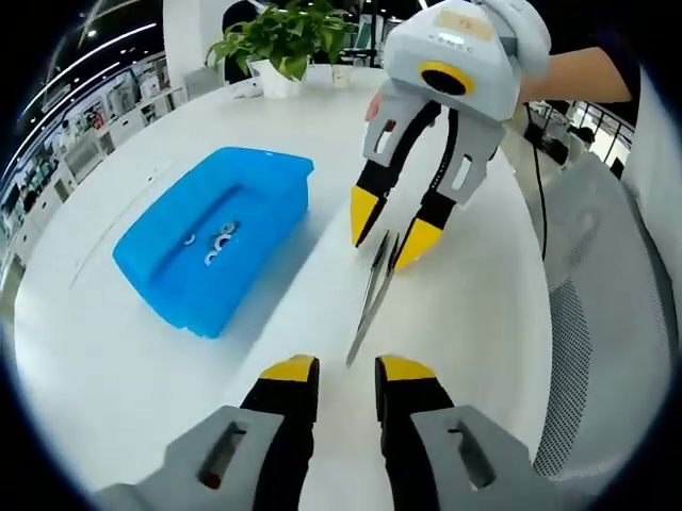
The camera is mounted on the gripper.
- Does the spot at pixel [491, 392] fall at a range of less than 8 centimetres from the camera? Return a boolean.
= False
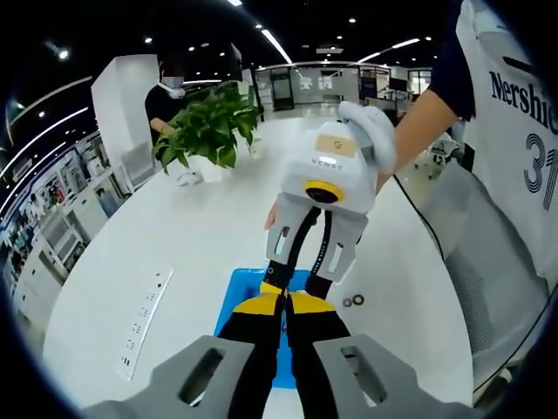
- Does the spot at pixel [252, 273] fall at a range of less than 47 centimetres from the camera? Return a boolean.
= True
